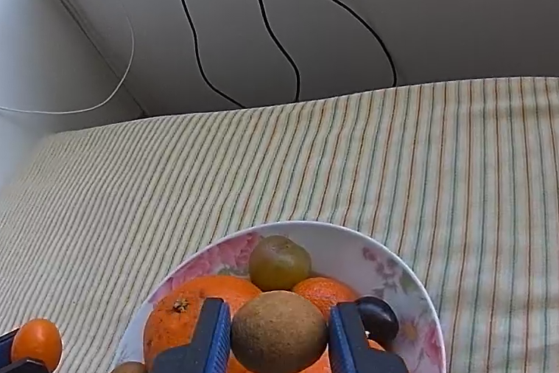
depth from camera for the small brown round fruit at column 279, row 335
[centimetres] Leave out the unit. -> 11.0
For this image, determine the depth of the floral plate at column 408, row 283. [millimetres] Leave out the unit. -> 203
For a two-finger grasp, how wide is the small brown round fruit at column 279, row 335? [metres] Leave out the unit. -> 0.024
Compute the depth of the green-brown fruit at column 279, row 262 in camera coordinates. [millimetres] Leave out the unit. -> 224
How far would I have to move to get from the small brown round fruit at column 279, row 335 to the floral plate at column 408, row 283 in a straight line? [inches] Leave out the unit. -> 4.4
